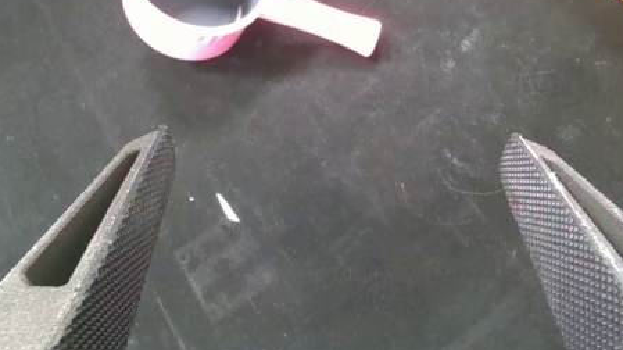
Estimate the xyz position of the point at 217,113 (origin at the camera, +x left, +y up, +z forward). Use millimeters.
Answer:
(62, 40, 294)

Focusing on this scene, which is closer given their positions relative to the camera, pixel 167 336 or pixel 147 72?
pixel 167 336

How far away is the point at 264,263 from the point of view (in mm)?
263

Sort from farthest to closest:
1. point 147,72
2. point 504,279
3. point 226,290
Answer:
1. point 147,72
2. point 226,290
3. point 504,279

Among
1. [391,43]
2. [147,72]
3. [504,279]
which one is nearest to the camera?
[504,279]

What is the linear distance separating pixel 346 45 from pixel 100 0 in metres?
0.198

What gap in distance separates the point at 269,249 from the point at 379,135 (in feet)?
0.310

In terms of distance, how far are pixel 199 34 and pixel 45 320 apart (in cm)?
20.3

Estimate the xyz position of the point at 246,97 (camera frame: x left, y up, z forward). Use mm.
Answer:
(43, 50, 294)

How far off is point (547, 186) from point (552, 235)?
1.1 centimetres

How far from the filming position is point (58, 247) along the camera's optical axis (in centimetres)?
9.4

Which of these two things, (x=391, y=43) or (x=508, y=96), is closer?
(x=508, y=96)

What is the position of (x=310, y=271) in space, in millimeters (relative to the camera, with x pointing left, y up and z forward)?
(1, -55, 258)

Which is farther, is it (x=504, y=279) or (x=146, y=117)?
(x=146, y=117)

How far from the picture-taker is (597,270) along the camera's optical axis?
3.30 inches

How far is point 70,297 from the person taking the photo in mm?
82

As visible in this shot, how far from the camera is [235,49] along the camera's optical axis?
306 mm

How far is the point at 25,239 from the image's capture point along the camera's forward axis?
0.290 meters

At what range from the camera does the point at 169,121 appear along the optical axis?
29.8 centimetres

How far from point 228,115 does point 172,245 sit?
89 mm

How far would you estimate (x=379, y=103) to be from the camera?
0.280 meters

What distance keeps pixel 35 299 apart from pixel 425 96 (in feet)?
0.785

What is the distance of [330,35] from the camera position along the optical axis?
276 millimetres
